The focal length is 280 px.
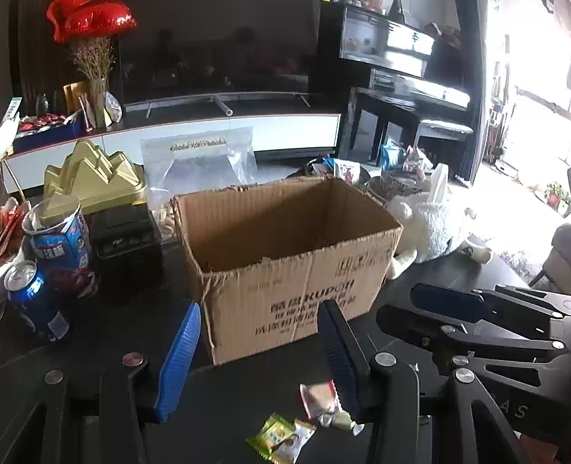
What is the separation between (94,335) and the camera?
297mm

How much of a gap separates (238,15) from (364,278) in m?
1.576

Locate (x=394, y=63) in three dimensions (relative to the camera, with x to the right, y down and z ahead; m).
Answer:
(0.810, -1.192, 1.641)

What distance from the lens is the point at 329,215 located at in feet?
1.421

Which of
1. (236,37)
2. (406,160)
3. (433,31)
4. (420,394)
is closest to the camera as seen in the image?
(420,394)

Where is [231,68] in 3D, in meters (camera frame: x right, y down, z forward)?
(-0.293, -0.947, 1.412)

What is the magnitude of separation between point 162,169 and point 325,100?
4.965ft

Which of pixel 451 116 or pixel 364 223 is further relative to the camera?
pixel 451 116

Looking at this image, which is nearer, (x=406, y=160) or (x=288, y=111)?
(x=406, y=160)

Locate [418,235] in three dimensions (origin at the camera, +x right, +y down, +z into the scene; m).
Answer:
(0.238, 0.006, 0.465)

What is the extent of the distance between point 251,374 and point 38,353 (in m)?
0.303

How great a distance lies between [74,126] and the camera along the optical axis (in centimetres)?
98.7

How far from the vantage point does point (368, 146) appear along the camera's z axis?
2052 mm

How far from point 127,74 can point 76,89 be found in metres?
0.300

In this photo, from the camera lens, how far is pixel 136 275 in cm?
38.6

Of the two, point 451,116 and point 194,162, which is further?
point 451,116

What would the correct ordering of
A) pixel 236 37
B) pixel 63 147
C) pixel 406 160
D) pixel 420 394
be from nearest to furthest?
pixel 420 394 < pixel 406 160 < pixel 63 147 < pixel 236 37

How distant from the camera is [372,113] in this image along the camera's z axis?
1913mm

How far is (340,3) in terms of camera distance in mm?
1259

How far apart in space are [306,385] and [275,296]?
129 mm

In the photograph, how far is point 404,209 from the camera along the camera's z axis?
46.3cm

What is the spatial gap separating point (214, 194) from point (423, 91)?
180.5cm

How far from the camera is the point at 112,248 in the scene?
0.349 metres
